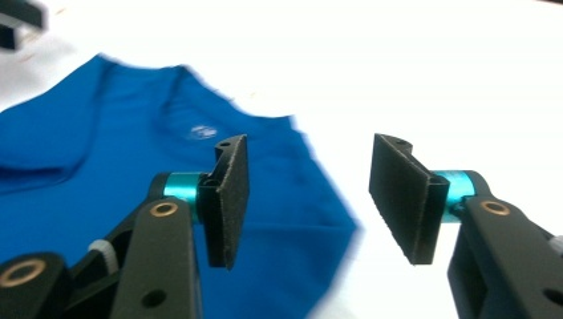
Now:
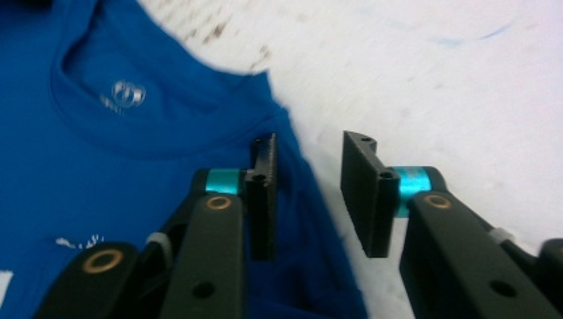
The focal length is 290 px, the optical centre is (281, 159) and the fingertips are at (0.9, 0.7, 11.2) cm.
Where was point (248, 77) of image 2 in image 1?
[277, 119]
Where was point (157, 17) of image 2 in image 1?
[211, 88]
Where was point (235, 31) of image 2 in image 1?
[264, 93]
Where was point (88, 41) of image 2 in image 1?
[171, 103]
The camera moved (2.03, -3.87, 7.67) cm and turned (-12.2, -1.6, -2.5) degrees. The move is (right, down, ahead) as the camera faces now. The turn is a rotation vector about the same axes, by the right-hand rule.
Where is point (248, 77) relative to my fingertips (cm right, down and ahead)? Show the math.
Match in image 1: (277, 119)
Lens distortion: small
Without the rotation = (277, 119) rotated by (12.2, 1.6, 2.5) degrees = (288, 53)
Disparity in x = 288 − 248 = 40 px
Pixels from centre = 288 − 281 = 7 px
Depth = (focal length × move right − pixels from centre × move ahead) / disparity = (290 × 2.03 − 7 × 7.67) / 40 = (588.7 − 53.69) / 40 = 535.01 / 40 = 13.4 cm
Right of the camera = (x − centre x) × depth / focal length = (248 − 281) × 13.4 / 290 = -1.5 cm
Down from the camera = (y − centre y) × depth / focal length = (77 − 159) × 13.4 / 290 = -3.8 cm
From the fingertips = (right, down, depth) − fingertips = (-1.5, -3.8, 13.4) − (0.9, 0.7, 11.2) = (-2.4, -4.5, 2.2) cm
Between the fingers? no
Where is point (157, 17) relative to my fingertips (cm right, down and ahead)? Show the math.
Match in image 1: (211, 88)
Lens distortion: small
Without the rotation = (211, 88) rotated by (12.2, 1.6, 2.5) degrees = (219, 15)
Disparity in x = 219 − 157 = 62 px
Pixels from centre = 219 − 281 = -62 px
Depth = (focal length × move right − pixels from centre × move ahead) / disparity = (290 × 2.03 − (-62) × 7.67) / 62 = (588.7 − (-475.54)) / 62 = 1064.24 / 62 = 17.2 cm
Right of the camera = (x − centre x) × depth / focal length = (157 − 281) × 17.2 / 290 = -7.4 cm
Down from the camera = (y − centre y) × depth / focal length = (17 − 159) × 17.2 / 290 = -8.4 cm
From the fingertips = (right, down, depth) − fingertips = (-7.4, -8.4, 17.2) − (0.9, 0.7, 11.2) = (-8.3, -9.1, 6.0) cm
Between the fingers? no
